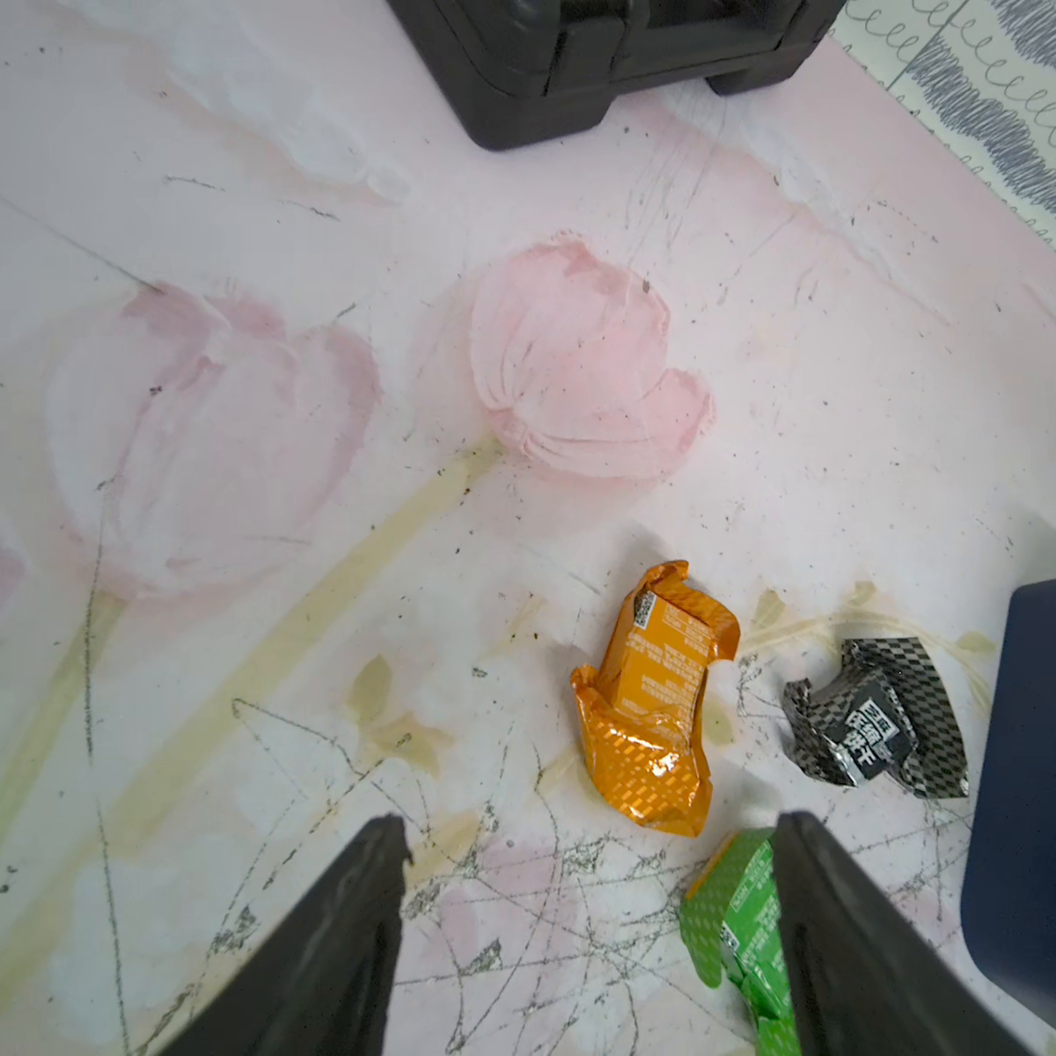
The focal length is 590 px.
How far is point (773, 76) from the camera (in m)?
0.34
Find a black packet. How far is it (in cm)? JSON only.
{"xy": [876, 723], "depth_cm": 23.2}
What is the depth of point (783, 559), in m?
0.26
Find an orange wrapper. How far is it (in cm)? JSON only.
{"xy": [676, 628], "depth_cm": 21.3}
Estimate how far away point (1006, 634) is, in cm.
30.6
